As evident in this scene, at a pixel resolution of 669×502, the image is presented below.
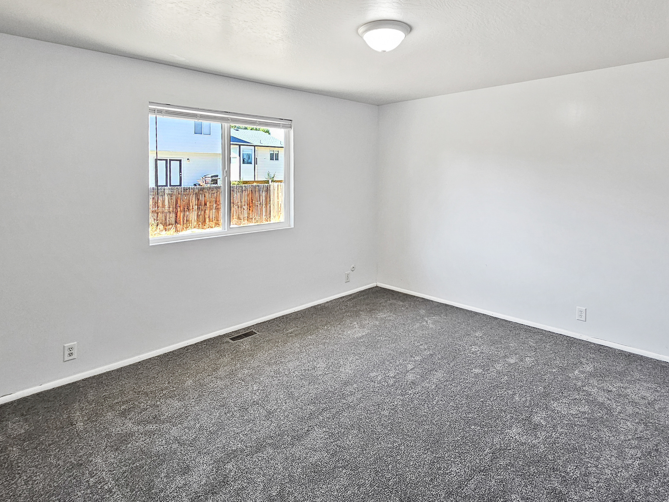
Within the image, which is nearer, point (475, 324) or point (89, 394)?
point (89, 394)

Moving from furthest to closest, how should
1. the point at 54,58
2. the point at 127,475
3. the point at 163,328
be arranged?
the point at 163,328
the point at 54,58
the point at 127,475

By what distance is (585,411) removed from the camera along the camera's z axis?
253cm

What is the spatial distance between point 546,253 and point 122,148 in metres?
3.69

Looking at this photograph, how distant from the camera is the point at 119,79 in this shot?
3.18 meters

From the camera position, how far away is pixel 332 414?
2.60 metres

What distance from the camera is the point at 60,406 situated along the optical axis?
9.07 feet

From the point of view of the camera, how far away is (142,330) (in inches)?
136

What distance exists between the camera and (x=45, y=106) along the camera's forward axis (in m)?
2.88

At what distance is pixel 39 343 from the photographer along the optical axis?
2.97 meters

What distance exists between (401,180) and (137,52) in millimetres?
3025

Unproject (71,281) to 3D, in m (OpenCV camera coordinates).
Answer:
(-1.83, 0.21, 3.06)

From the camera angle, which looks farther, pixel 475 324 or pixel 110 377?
pixel 475 324

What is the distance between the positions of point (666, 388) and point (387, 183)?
3444 millimetres

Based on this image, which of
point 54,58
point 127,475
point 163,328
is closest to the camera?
point 127,475

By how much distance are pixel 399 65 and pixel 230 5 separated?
1.52 metres

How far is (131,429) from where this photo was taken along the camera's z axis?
248 cm

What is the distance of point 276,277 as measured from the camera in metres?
4.40

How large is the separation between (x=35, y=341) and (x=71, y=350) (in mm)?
229

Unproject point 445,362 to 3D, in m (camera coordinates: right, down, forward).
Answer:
(0.88, 0.88, 3.29)

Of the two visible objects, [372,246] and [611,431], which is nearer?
[611,431]

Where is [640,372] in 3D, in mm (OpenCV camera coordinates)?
(2290, 906, 3011)

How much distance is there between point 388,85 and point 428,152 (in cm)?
103
